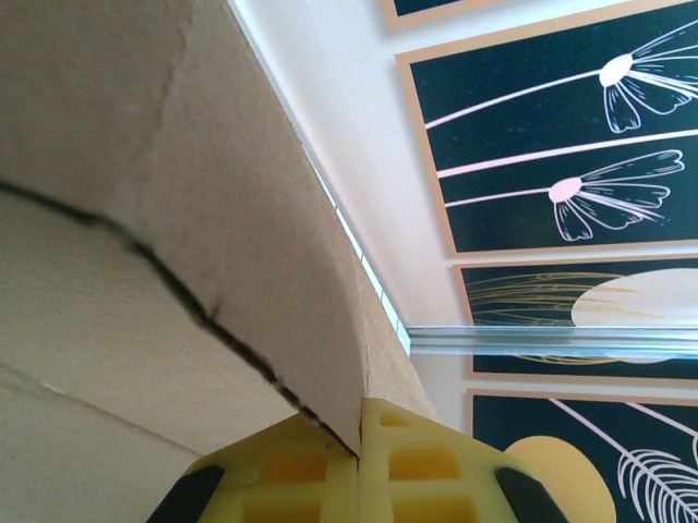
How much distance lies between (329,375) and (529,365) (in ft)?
2.63

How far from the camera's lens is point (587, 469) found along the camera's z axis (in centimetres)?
67.5

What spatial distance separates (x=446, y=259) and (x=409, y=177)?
18.3cm

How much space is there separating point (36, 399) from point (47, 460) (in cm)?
2.6

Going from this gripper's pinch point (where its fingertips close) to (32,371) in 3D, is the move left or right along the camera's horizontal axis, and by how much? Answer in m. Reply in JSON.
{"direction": "left", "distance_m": 0.126}

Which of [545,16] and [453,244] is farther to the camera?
[453,244]

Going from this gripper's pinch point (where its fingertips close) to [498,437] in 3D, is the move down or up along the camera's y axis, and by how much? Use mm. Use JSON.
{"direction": "down", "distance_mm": 265}

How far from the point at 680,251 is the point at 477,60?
388 mm

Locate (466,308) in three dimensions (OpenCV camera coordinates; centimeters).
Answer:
(21.1, 7.9, 76.3)

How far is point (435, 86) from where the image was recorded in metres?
0.39

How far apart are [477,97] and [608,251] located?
308 mm

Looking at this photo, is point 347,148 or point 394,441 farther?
point 347,148

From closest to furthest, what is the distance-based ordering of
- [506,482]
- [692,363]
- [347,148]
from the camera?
[506,482]
[347,148]
[692,363]

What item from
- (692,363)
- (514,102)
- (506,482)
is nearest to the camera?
(506,482)

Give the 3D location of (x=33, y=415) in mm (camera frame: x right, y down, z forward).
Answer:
(-127, 61, 173)

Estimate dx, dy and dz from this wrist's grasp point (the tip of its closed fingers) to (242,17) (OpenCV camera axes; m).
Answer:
(-0.088, -0.238, 0.260)

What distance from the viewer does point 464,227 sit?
0.56m

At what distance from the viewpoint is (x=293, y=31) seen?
1.195 feet

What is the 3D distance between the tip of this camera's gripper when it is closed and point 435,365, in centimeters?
78.5

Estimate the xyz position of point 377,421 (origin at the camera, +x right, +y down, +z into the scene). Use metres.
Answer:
(0.006, 0.029, 0.080)

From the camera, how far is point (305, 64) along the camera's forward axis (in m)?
0.39

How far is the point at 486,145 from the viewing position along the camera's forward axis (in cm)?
44.3

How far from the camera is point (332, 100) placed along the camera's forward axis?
1.379 ft

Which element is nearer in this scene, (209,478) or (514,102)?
(209,478)

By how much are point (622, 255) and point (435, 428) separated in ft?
1.98

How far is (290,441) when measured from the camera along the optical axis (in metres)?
0.07

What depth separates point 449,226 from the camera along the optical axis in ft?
1.87
